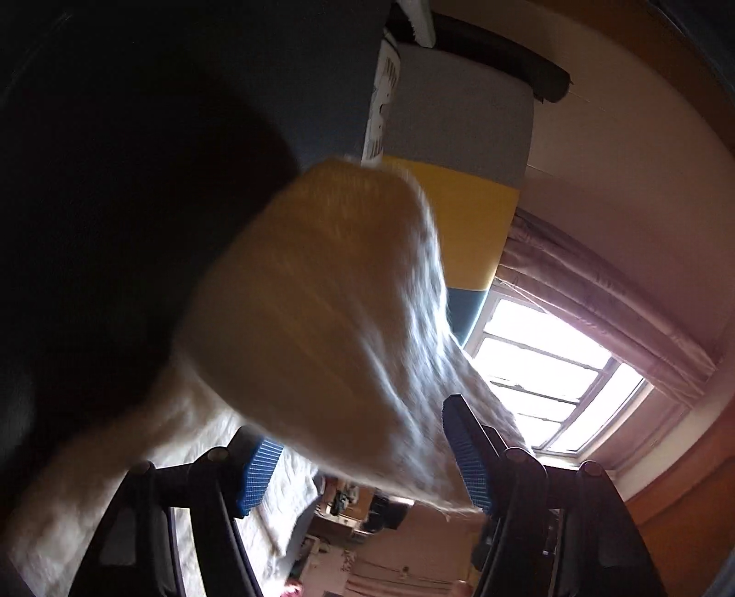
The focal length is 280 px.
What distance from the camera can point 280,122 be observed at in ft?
0.433

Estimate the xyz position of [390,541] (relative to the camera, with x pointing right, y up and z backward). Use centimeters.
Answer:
(24.7, -238.8, -233.4)

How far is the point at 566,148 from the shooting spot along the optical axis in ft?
2.338

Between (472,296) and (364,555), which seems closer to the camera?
(472,296)

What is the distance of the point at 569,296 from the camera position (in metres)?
0.892

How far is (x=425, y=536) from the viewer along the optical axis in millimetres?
2390

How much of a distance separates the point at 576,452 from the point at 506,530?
8.201ft

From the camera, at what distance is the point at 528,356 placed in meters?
1.350

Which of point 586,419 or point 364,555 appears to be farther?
point 364,555

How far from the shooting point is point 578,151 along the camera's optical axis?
2.288 feet

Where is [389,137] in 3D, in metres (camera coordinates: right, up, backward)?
(0.060, 0.499, -0.653)

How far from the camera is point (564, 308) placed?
2.989 ft

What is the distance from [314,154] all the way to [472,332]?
1328mm

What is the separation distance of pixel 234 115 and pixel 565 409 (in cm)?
204.4

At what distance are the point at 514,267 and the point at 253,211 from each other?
3.343 ft

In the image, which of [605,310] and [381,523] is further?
[381,523]

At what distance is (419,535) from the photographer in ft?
7.845
